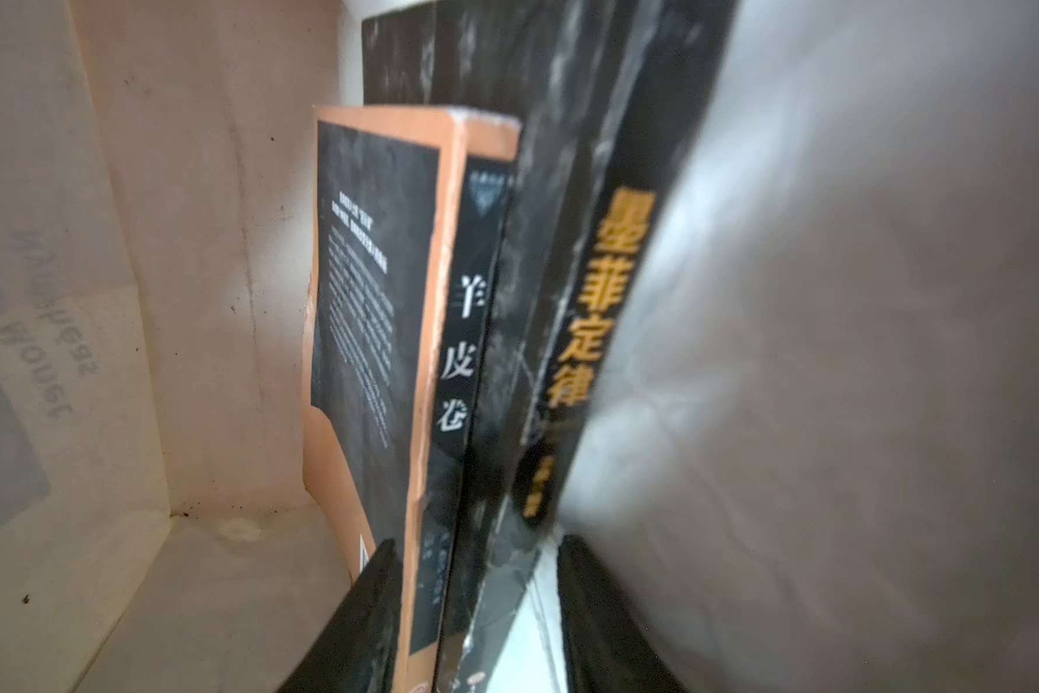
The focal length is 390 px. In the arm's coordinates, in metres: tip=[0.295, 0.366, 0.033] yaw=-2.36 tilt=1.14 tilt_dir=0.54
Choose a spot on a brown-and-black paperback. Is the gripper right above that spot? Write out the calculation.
Brown-and-black paperback: pixel (373, 315)
Going straight down, the gripper lands at: (476, 565)
Offset right in the picture ≈ -0.026 m
Offset up in the picture ≈ 0.055 m
Picture right, in the arm's axes = (cos(yaw), sin(yaw)) = (cos(-2.36), sin(-2.36)) = (-0.710, -0.704)
Picture up, in the arm's axes = (-sin(yaw), cos(yaw)) = (0.704, -0.710)
Move = offset right × picture right + offset up × picture up = -0.026 × (-0.710, -0.704) + 0.055 × (0.704, -0.710) = (0.057, -0.021) m
Target = tip + move = (0.295, 0.366) + (0.057, -0.021) = (0.352, 0.345) m
Distance to move = √(0.057² + (-0.021)²) = 0.061 m
Lined up (within 0.02 m)? 0.061 ≥ 0.02, so no
